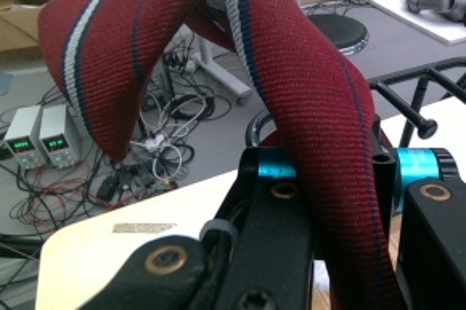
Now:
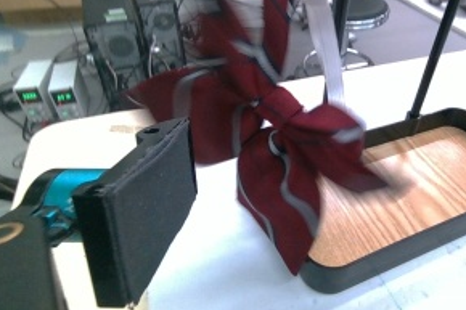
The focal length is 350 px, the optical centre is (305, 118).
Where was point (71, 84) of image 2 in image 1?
[62, 130]
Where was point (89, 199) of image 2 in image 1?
on the gripper
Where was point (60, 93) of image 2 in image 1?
[52, 140]
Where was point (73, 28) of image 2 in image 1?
hidden
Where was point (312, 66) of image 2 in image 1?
hidden
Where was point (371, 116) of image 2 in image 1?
hidden
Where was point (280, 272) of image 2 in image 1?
out of view
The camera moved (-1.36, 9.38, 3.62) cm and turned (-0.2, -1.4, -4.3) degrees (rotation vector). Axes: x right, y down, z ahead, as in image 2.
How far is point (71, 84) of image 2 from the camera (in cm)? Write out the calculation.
In image 1: (62, 130)
Lens distortion: small
With the camera's turn undone = (62, 130) rotated by (0.2, 1.4, 4.3) degrees = (74, 111)
Parallax in y = 111 - 84 = 27 px
Pixels from centre = 111 - 118 = -7 px
Depth = (focal length * move down - pixels from centre * move ahead) / parallax = (350 * 9.38 - (-7) * 3.62) / 27 = (3283 - (-25.34)) / 27 = 3308.34 / 27 = 122.5 cm
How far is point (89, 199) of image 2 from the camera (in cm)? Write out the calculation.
In image 1: it moves with the camera, so can't triangulate
Depth: about 5.8 cm
